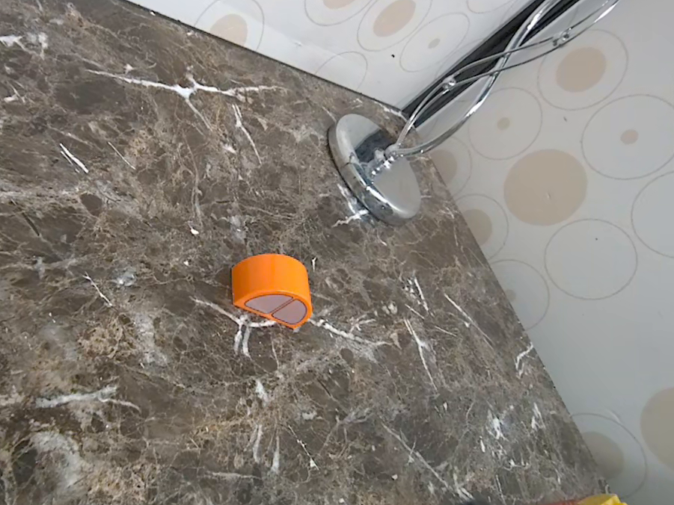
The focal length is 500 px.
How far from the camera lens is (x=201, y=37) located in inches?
20.49

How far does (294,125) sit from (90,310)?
361 millimetres

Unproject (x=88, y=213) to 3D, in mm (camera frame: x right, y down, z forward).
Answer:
(-163, -25, 304)

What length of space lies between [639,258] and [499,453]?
1.202ft

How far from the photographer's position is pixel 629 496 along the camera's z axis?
784mm

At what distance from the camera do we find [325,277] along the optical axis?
48.1cm

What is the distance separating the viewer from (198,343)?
327 millimetres

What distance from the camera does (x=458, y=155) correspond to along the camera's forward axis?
3.035 ft

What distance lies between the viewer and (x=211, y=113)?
18.34 inches

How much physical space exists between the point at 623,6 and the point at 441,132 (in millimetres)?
269

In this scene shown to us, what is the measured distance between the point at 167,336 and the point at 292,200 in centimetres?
22.4

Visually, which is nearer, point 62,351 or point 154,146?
point 62,351

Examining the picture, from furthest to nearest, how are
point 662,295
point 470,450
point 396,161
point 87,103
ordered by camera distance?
1. point 662,295
2. point 396,161
3. point 470,450
4. point 87,103

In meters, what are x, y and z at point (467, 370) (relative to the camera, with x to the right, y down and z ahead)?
(0.130, 0.118, 0.601)

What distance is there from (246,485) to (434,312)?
13.63 inches

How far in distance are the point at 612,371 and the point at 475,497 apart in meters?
0.389

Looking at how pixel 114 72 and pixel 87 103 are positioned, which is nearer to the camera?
pixel 87 103

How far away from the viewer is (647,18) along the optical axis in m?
0.793

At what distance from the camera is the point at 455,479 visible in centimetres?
48.4

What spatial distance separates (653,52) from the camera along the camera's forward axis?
78.8 cm

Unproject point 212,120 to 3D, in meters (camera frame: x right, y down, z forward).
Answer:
(-0.118, -0.118, 0.463)

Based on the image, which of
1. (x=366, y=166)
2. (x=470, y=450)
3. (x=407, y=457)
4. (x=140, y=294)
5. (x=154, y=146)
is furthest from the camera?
(x=366, y=166)

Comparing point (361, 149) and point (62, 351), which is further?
point (361, 149)
